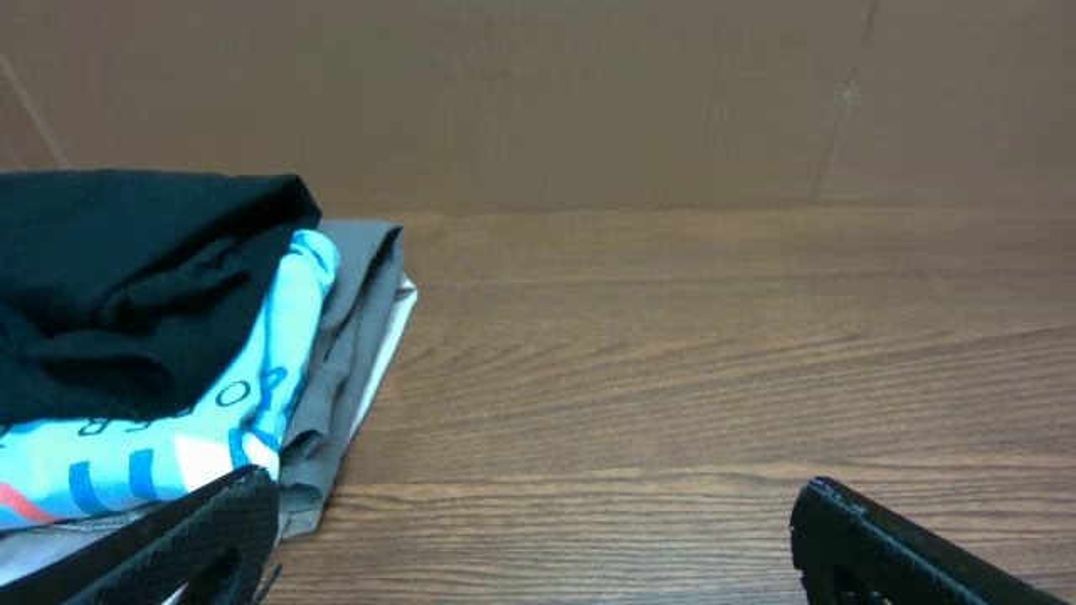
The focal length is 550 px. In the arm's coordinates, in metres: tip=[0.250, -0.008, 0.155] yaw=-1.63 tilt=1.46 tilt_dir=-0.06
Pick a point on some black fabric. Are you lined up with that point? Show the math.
Black fabric: pixel (143, 251)
Spot straight below the gripper: below the image
Gap right in the image ≈ -0.197 m
Gap up in the image ≈ 0.179 m
Image right, in the arm's axes = (cos(yaw), sin(yaw)) = (cos(-1.63), sin(-1.63)) = (-0.059, -0.998)
Image up, in the arm's axes = (-sin(yaw), cos(yaw)) = (0.998, -0.059)
Move = gap right * image right + gap up * image up = -0.197 * (-0.059, -0.998) + 0.179 * (0.998, -0.059) = (0.190, 0.186) m
Target = tip + move = (0.250, -0.008) + (0.190, 0.186) = (0.440, 0.178) m
Distance to move = sqrt(0.190^2 + 0.186^2) = 0.266 m
Lined up (within 0.02 m)? 0.266 >= 0.02, so no
